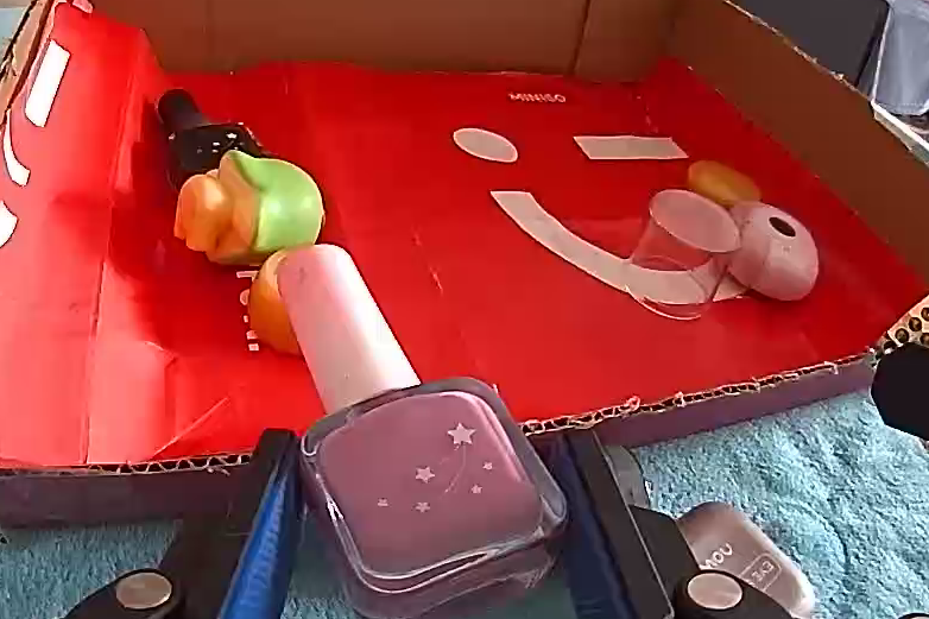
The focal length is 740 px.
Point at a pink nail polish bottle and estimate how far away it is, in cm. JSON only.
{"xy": [430, 493], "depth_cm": 10.1}
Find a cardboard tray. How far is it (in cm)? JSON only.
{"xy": [764, 390], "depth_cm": 18.8}
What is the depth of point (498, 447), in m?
0.11
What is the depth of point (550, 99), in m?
0.40
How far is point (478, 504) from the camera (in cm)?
10.0
